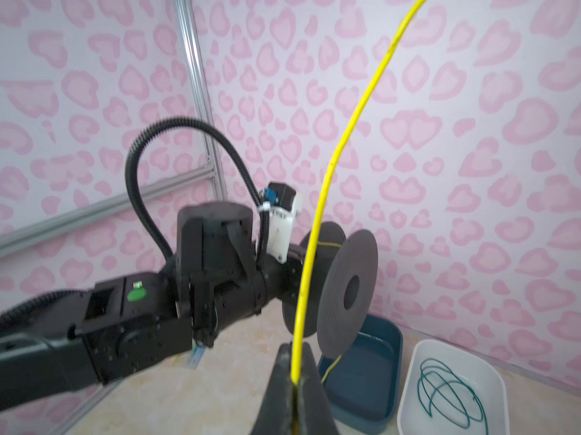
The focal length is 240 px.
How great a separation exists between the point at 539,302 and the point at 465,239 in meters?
0.185

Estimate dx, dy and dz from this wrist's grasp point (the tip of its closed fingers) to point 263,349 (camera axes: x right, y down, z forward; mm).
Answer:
(-73, 286, 566)

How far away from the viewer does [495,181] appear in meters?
0.481

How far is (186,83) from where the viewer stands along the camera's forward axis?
28.98 inches

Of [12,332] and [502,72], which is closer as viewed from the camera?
[12,332]

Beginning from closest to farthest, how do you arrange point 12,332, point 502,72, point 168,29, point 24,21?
point 12,332 < point 502,72 < point 24,21 < point 168,29

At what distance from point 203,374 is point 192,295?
0.502 m

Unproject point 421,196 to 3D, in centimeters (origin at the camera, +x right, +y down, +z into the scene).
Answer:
(30.3, -4.6, 56.3)

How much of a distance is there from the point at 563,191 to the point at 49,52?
100.9cm

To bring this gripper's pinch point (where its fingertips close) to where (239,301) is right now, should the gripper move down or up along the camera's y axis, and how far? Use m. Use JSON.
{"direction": "down", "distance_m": 0.031}

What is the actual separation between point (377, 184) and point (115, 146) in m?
0.657

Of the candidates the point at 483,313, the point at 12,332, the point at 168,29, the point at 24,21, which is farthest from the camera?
the point at 168,29

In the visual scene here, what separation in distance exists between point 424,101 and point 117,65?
0.704 meters

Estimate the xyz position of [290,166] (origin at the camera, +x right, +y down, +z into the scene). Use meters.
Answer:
(0.000, -0.140, 0.719)

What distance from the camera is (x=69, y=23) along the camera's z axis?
1.676 feet

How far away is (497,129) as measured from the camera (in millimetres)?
454

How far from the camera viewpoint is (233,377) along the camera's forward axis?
601mm

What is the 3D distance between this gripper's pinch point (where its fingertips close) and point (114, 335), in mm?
177

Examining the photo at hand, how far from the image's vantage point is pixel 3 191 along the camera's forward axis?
1.536 feet

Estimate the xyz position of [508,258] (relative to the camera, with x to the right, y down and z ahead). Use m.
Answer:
(0.465, 0.082, 0.513)

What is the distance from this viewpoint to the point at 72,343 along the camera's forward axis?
182mm

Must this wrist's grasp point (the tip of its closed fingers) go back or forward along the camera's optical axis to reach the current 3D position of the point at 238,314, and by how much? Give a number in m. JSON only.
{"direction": "forward", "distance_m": 0.162}

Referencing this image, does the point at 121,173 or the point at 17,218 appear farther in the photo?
the point at 121,173

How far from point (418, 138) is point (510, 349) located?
1.717 ft

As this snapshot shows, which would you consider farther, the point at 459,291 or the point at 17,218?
the point at 459,291

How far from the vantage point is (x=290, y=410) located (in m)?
0.063

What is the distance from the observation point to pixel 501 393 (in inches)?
18.31
